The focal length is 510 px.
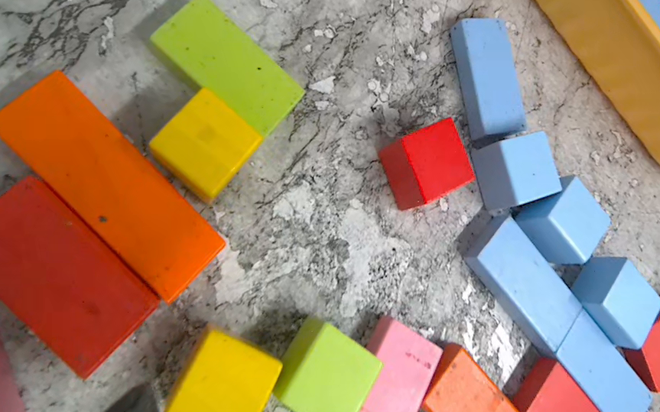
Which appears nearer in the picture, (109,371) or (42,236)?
(42,236)

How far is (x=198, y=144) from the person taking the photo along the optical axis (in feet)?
0.642

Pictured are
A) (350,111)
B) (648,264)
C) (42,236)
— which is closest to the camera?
(42,236)

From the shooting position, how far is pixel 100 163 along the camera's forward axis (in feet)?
0.658

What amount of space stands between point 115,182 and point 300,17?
0.105 metres

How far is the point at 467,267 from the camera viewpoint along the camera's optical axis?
253 millimetres

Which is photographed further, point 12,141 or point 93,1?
point 93,1

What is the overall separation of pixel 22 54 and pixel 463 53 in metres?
0.190

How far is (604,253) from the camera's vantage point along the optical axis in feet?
0.903

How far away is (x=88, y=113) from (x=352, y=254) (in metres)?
0.118

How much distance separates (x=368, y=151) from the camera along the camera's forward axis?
0.797 ft

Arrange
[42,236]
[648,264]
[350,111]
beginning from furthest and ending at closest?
[648,264] > [350,111] > [42,236]

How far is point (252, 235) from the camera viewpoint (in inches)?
8.92

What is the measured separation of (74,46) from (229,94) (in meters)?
0.063

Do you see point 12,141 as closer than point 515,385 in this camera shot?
Yes

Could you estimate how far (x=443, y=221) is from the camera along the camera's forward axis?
9.89 inches

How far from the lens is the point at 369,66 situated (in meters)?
0.247

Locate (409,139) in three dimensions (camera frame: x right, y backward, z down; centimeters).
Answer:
(3.5, -21.7, -2.7)

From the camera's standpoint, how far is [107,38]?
217 mm

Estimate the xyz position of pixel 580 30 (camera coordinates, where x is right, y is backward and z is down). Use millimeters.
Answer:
(139, -259, -90)

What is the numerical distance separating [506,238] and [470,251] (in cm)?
1.8

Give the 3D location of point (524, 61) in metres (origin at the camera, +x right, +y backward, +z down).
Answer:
(0.111, -0.273, -0.077)

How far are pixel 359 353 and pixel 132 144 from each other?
0.113 metres
